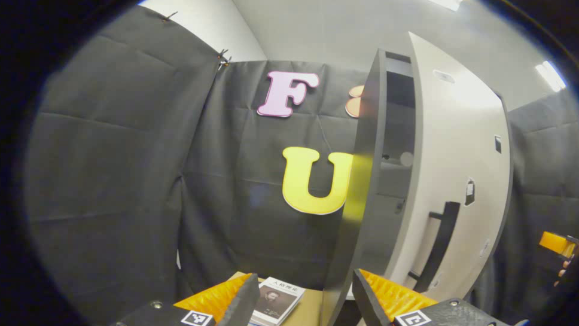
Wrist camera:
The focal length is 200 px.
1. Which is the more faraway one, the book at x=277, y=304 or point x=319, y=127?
point x=319, y=127
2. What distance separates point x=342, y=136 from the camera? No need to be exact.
89 cm
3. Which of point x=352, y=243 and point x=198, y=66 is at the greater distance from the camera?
point x=198, y=66
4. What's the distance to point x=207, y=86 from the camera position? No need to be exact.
98 cm
